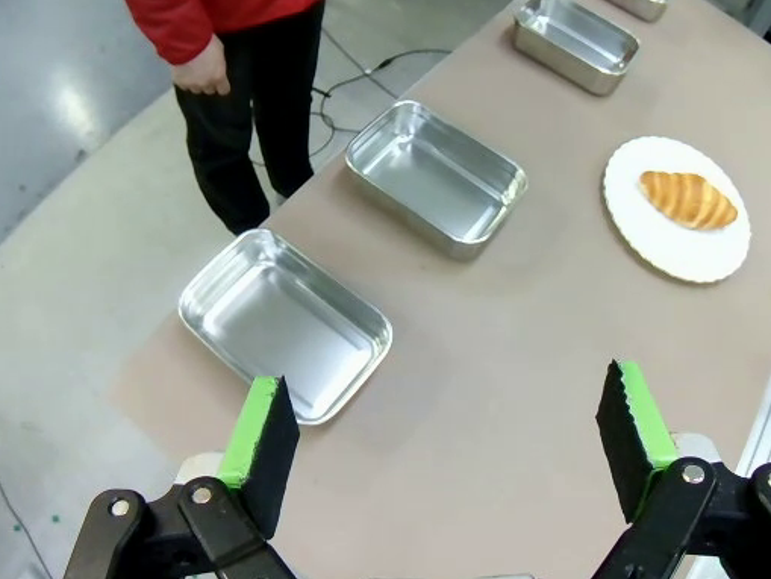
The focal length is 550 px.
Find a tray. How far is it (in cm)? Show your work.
Position in the image: (264, 306)
Endpoints: (242, 377), (324, 272)
Size in pixels = √((324 − 242)² + (377 − 272)²) = 133 px
Real size ≈ 13.0 cm
Depth = focal length × real size / size in pixels = 550 × 13.0 / 133 = 53.8 cm
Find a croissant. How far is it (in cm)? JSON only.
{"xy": [682, 196], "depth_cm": 63.8}
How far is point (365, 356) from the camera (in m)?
0.531
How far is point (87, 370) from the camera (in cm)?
133.5
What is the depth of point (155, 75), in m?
1.891
